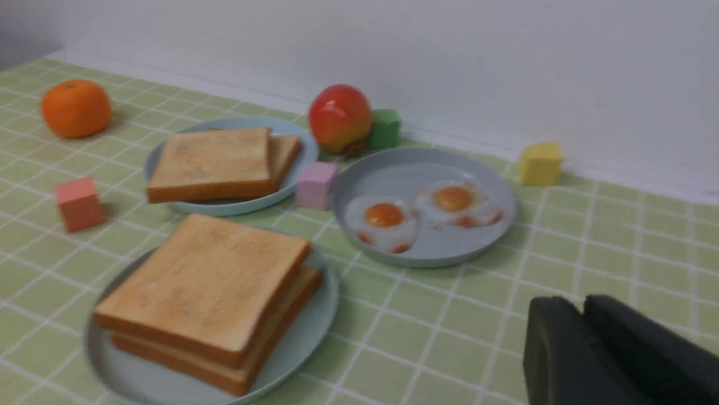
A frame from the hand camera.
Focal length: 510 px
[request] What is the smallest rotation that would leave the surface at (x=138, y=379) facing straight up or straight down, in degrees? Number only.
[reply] 4
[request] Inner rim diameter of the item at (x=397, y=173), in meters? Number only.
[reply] 0.176
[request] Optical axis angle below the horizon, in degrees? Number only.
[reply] 37
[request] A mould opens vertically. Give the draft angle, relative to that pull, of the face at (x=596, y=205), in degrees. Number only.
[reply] 90
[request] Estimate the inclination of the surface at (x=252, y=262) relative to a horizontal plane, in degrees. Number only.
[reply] 2
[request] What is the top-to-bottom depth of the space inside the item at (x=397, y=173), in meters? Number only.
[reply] 0.016
